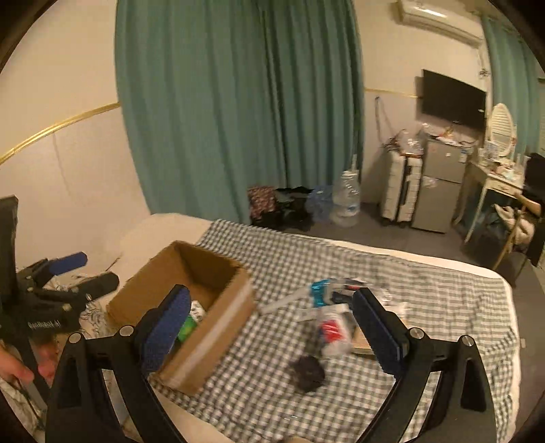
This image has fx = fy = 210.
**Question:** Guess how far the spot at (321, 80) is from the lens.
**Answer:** 163.9 centimeters

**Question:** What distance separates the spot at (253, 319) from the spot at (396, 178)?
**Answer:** 155.0 centimeters

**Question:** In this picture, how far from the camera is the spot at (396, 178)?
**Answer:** 143.9 centimeters

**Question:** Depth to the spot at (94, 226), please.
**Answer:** 61.9 centimeters

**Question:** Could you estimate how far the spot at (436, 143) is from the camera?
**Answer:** 115.4 centimeters

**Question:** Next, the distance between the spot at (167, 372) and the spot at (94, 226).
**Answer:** 71.4 centimeters

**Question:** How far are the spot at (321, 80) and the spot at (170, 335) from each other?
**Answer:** 221.1 centimeters

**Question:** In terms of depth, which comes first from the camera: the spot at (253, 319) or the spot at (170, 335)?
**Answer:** the spot at (170, 335)

